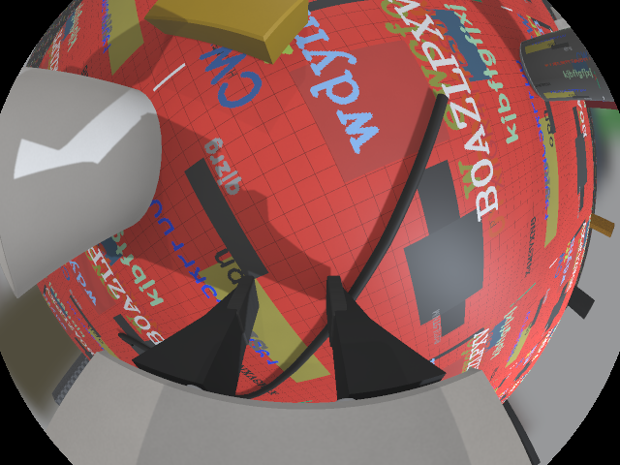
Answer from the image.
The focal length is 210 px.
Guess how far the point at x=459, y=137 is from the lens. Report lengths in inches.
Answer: 3 inches.
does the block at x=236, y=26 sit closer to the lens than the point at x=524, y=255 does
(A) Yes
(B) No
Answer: A
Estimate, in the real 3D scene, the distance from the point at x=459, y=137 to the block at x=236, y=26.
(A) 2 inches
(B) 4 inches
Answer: B
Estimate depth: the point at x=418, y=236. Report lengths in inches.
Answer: 4 inches.
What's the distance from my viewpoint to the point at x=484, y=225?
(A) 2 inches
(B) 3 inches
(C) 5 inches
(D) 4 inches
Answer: D
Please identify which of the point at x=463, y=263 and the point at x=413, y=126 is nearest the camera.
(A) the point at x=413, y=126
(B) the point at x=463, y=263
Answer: A
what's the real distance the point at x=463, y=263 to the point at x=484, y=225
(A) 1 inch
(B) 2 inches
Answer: A
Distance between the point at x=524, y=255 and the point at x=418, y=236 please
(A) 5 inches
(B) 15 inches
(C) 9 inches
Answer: A
